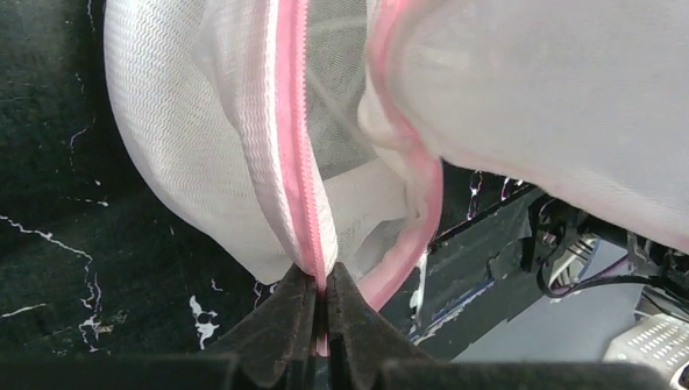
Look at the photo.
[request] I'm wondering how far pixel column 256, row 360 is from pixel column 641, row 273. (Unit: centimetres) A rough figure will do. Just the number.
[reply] 43
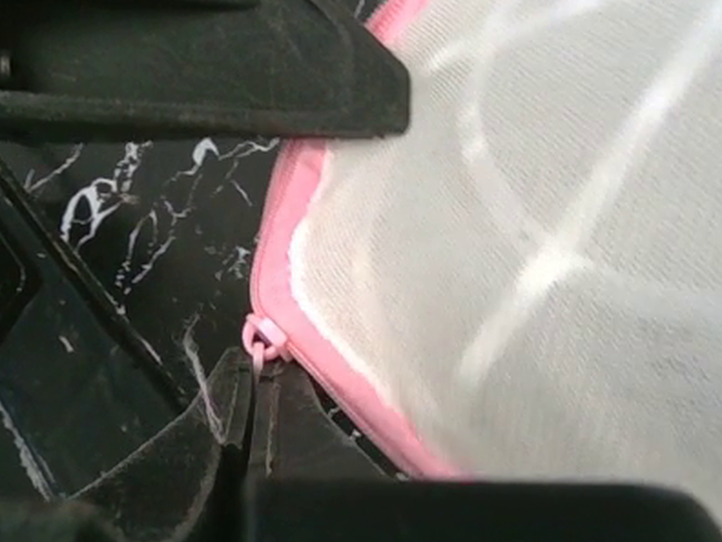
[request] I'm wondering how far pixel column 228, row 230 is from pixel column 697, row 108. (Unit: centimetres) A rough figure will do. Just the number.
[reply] 23
